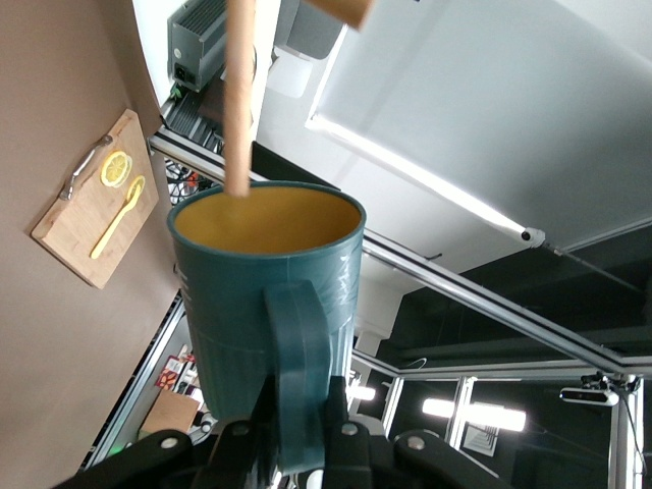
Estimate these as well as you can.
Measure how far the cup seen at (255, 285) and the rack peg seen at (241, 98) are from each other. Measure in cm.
About 7.0cm
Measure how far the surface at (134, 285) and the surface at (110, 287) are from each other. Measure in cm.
About 19.6cm
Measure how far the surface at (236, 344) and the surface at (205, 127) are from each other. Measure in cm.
About 79.4cm
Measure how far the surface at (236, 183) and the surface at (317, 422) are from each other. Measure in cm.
About 10.2cm
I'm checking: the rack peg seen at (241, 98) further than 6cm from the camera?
Yes
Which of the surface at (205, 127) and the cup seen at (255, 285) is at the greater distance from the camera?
The surface at (205, 127)
